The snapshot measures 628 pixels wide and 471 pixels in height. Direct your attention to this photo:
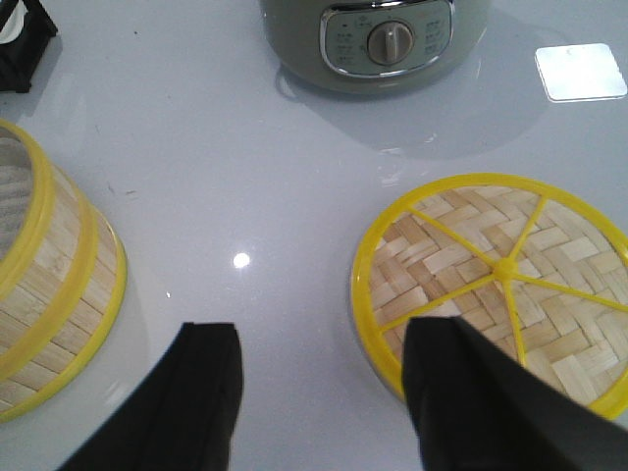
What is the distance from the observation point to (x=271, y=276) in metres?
0.420

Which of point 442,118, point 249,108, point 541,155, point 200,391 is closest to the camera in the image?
point 200,391

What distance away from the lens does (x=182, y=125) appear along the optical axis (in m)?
0.535

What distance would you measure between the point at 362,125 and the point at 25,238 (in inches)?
12.86

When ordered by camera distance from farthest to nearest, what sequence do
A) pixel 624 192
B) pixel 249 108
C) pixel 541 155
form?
pixel 249 108, pixel 541 155, pixel 624 192

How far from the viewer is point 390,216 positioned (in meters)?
0.417

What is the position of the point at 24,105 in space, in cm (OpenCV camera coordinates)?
(-34.1, -14.1, 58.0)

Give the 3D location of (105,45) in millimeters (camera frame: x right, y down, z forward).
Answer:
(-265, -230, 628)

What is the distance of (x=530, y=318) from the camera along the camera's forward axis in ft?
1.114

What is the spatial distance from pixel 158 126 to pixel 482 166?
345mm

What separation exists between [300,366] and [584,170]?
0.311 metres

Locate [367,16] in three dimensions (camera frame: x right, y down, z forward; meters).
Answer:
(0.049, -0.179, 0.419)

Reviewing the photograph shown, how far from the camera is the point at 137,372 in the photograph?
0.387m

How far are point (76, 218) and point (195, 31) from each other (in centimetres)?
35.3

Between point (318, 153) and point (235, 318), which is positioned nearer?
point (235, 318)

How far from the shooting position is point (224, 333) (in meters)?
0.104

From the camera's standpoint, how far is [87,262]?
0.375m

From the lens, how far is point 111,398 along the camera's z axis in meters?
0.378

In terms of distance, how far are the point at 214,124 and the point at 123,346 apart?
0.829 feet

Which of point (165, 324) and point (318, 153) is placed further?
point (318, 153)

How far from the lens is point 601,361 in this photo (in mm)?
330

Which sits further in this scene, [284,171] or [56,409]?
[284,171]

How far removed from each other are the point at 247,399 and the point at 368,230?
0.547 feet
